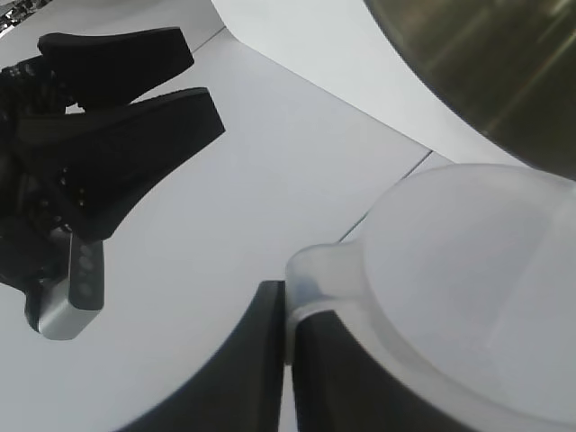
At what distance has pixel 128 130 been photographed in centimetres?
17.6

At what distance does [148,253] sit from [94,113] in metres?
0.363

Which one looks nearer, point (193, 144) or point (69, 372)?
point (193, 144)

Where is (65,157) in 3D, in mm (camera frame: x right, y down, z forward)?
(-83, -17, 170)

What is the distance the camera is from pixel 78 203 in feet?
0.587

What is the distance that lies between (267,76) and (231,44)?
4.08 inches

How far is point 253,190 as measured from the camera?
0.527 m

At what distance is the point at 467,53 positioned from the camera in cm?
19.2

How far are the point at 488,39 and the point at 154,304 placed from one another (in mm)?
398

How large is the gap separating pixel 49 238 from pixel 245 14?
438 mm

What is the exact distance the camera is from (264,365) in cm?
8.1

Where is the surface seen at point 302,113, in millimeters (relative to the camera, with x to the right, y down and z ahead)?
(11, -110, 569)

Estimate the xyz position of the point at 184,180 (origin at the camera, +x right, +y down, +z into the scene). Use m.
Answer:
(-0.132, -0.029, 0.566)

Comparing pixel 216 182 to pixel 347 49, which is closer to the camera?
pixel 347 49

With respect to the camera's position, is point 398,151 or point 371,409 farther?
point 398,151

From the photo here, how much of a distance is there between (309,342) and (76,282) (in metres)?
0.194

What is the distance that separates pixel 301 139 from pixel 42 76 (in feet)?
1.112

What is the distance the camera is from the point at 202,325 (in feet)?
1.465

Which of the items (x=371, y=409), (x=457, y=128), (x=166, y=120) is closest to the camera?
(x=371, y=409)

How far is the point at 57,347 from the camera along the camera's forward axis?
47.8 centimetres

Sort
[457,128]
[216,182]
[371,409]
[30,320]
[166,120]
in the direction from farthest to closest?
[216,182] → [457,128] → [30,320] → [166,120] → [371,409]

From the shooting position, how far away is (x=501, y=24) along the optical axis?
0.629 ft

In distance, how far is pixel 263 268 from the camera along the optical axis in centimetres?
46.4
